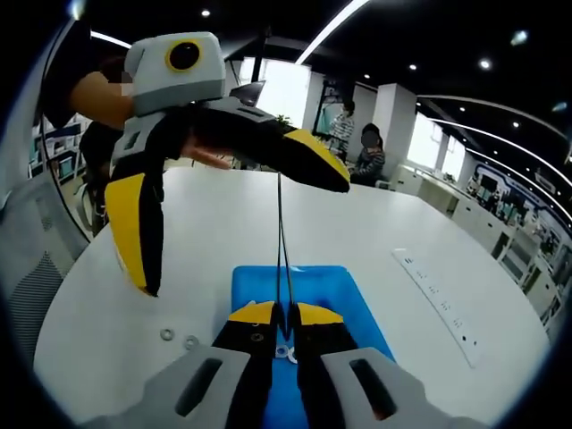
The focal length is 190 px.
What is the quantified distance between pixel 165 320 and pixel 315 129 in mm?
1855

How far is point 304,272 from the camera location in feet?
0.619

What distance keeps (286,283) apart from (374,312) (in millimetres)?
126

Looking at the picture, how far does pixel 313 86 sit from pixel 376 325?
4.583 meters

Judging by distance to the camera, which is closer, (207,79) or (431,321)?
(207,79)

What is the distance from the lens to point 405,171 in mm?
2655

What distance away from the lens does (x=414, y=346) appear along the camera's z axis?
0.494ft

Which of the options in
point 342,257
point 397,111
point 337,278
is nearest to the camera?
point 337,278

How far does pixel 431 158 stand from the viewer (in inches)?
158.59

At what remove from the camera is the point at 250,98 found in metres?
0.668

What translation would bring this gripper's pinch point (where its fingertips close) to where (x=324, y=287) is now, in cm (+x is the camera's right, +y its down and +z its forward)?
(3.9, 1.7, 7.7)

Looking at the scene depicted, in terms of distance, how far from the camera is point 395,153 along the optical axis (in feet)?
11.194

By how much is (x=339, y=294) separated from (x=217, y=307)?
0.443 feet

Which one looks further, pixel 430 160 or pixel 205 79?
pixel 430 160

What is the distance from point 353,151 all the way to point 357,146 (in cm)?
22.4

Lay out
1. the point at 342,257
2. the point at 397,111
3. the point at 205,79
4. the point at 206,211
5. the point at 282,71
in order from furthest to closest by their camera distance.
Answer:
the point at 282,71 → the point at 397,111 → the point at 206,211 → the point at 342,257 → the point at 205,79

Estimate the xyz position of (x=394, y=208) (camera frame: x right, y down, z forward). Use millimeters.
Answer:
(372, -33, 578)

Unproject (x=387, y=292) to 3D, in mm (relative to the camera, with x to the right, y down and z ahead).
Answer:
(148, 110, 235)

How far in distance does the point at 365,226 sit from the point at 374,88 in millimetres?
4743

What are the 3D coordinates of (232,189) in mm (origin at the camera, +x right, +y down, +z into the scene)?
(-143, -76, 479)

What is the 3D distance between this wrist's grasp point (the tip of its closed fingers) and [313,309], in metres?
0.032

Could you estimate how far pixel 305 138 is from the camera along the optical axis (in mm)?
118

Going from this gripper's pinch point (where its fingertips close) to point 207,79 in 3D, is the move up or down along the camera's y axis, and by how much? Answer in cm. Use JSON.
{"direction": "up", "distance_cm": 16.7}

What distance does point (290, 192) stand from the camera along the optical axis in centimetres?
51.9

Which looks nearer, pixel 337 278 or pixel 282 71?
pixel 337 278

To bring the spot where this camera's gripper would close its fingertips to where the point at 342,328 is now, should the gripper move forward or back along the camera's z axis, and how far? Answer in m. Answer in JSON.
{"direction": "back", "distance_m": 0.049}

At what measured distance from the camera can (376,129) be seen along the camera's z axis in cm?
172.8
